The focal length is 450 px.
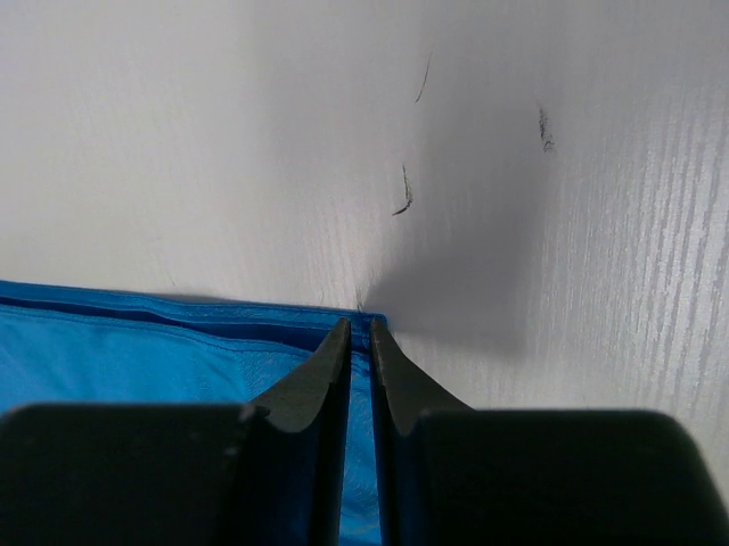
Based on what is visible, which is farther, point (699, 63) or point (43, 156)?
point (43, 156)

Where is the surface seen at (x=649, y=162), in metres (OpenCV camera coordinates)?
(0.067, -0.026, 0.104)

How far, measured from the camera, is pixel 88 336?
0.22m

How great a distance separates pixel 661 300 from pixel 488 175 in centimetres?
5.5

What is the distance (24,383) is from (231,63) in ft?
0.83

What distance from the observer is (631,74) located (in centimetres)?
9.9

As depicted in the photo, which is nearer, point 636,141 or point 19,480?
point 19,480

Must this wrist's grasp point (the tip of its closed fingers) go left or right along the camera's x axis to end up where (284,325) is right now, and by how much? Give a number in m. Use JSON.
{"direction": "left", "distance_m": 0.028}

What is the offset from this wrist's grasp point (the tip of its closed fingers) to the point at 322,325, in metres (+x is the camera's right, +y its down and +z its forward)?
(-0.013, 0.001, 0.013)

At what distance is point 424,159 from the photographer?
0.12 m

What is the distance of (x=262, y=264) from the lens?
0.16 m

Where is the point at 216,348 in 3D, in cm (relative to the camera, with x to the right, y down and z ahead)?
(-6.3, 3.2, 18.8)

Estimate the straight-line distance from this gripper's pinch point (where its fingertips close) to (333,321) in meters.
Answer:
0.01

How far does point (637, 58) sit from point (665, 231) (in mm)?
41

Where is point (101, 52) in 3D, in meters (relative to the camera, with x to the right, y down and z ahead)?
(-0.093, -0.078, 0.156)

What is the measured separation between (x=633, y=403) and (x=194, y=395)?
0.584 ft

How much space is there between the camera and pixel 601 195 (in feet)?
0.36

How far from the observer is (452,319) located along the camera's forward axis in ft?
0.46

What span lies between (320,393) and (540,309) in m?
0.07

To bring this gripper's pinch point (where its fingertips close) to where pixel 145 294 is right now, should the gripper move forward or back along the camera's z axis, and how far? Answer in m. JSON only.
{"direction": "forward", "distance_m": 0.046}

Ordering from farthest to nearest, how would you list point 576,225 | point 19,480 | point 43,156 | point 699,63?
point 43,156
point 576,225
point 699,63
point 19,480

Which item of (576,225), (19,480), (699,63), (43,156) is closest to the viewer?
(19,480)

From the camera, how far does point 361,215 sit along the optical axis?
0.456 feet

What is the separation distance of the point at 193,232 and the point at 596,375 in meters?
0.15

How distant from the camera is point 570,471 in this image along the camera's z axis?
3.1 cm

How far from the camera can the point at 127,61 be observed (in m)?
0.15

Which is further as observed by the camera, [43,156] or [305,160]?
[43,156]
